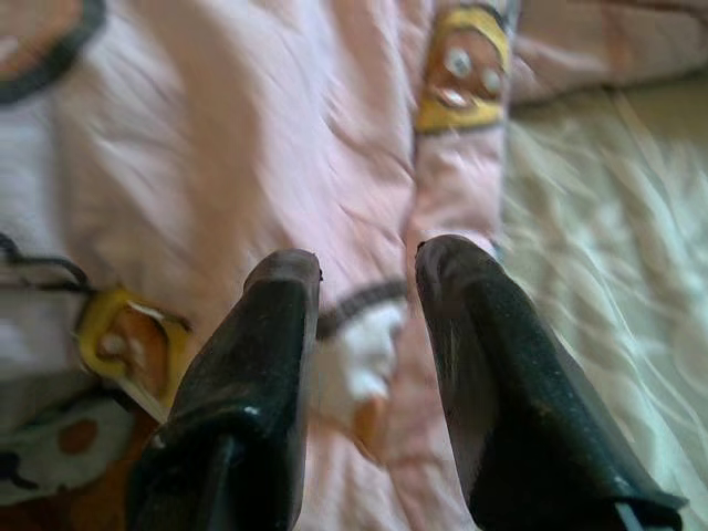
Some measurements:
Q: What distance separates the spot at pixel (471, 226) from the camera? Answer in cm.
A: 19.7 cm.
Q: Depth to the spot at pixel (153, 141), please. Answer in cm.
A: 17.1 cm.
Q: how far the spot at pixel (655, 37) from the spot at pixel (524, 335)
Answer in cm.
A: 27.2 cm.
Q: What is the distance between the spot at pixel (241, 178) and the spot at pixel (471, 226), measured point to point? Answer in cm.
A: 10.2 cm.
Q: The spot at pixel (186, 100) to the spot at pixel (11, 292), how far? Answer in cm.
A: 11.2 cm.
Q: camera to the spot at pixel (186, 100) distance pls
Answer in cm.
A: 16.9 cm.
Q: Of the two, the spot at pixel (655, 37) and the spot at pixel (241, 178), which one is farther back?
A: The spot at pixel (655, 37).
